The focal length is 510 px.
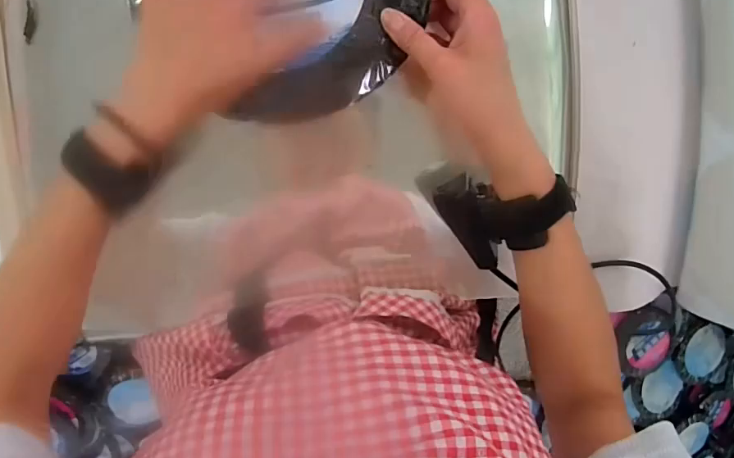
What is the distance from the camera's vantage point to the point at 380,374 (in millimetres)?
240

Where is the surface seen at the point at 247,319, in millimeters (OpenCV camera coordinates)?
(-89, 69, 368)

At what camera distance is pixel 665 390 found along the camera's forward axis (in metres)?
1.203

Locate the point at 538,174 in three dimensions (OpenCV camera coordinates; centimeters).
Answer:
(11.0, -3.5, 30.6)

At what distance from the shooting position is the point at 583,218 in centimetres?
41.6

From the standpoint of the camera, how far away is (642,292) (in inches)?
16.90

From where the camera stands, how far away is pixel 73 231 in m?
0.253

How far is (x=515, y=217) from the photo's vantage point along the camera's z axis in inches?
12.95

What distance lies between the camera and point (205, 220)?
52.4 cm

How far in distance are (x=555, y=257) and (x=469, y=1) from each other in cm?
17.1

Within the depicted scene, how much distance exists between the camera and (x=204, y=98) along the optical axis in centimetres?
28.3

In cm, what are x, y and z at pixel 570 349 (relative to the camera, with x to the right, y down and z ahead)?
(14.0, 7.9, 31.6)

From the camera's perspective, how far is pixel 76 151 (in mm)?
267
